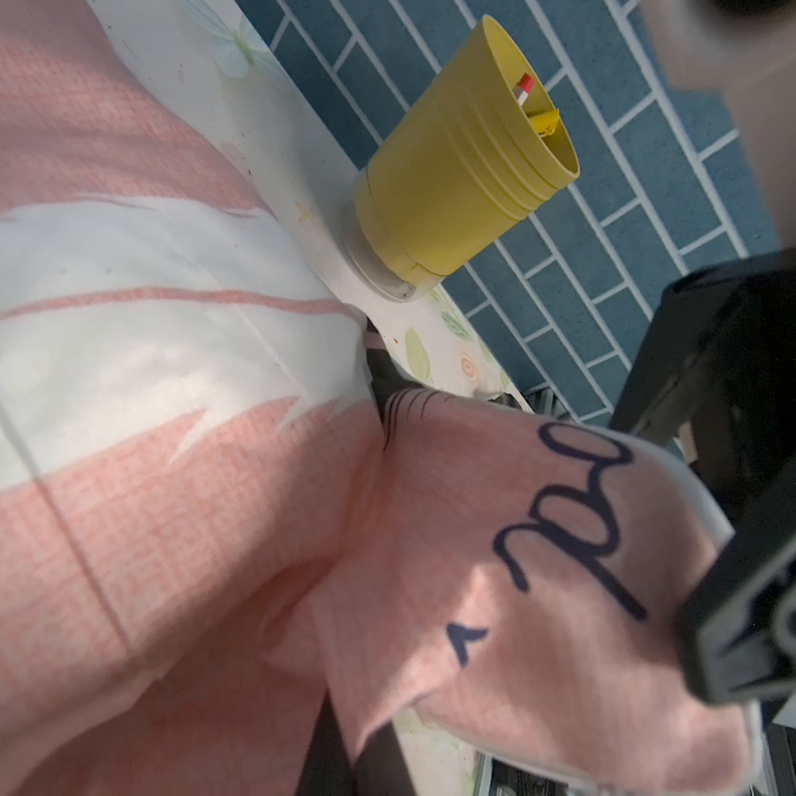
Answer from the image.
how far to the yellow cup at (462, 172) from gripper tips in each direction
In cm, please.
=> 7.3 cm to the right; 9.1 cm up; 27.8 cm forward
